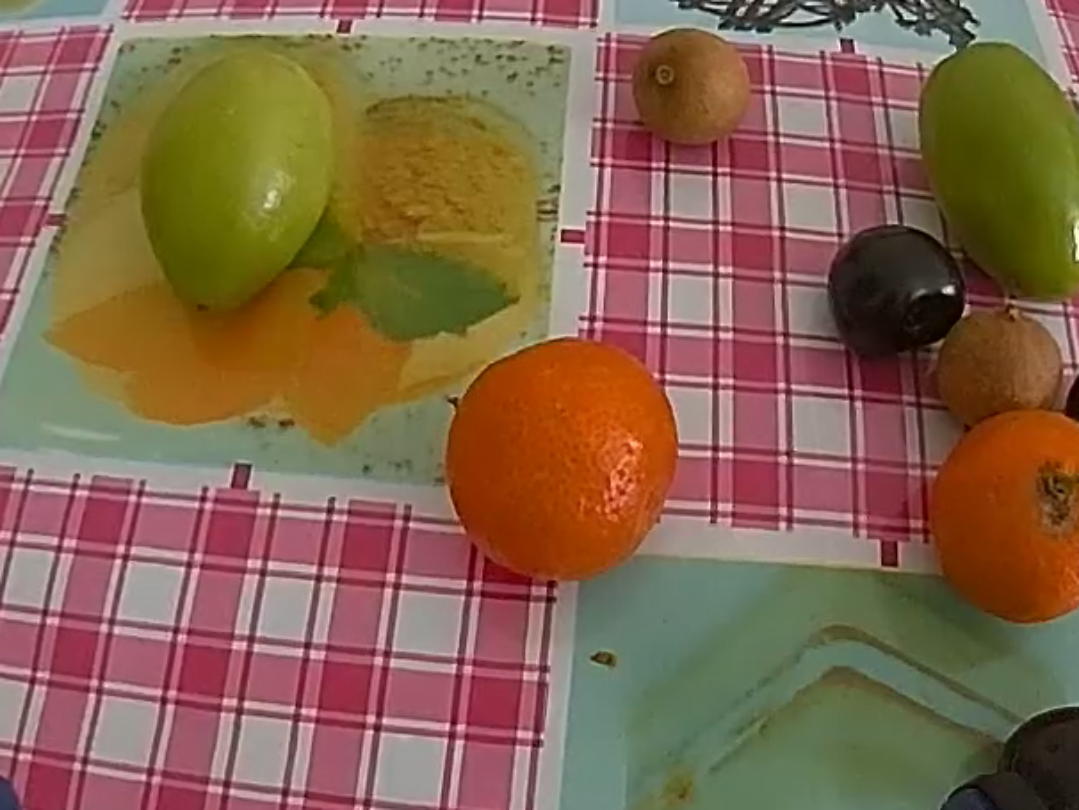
Which direction, left or right in the image, do you nudge the green mango at (237,177) to move it nearer the stemmed orange at (1030,515)? right
After rotating the image a quarter turn to the left, would the small brown fruit at (997,364) sit above or below the green mango at (237,177)? above
In this photo, which edge of the stemmed orange at (1030,515) faces toward the lone brown fruit at (691,84): right or left? left
Suppose the small brown fruit at (997,364) and the large orange at (561,458) trade spots. Would the small brown fruit at (997,364) then be the one farther left in the image? yes
